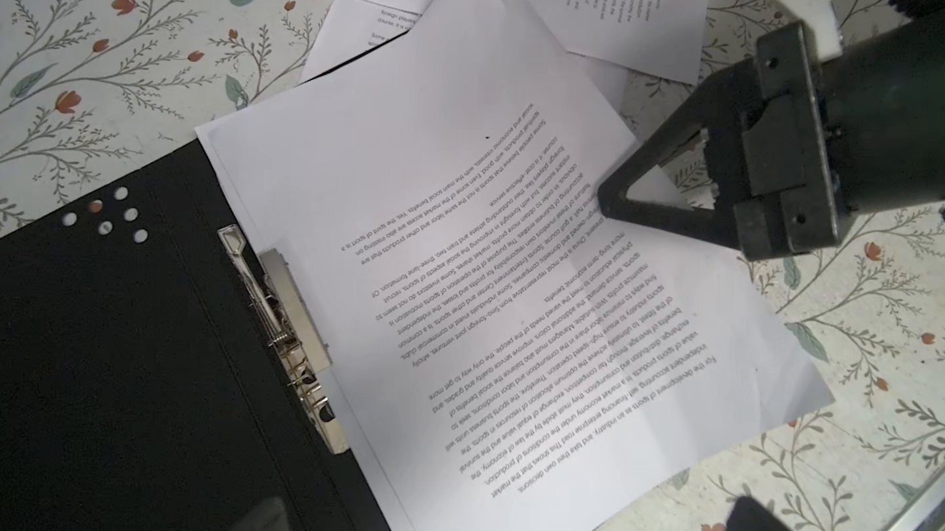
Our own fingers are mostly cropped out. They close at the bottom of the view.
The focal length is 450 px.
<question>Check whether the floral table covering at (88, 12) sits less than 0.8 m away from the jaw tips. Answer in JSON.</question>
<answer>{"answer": true}</answer>
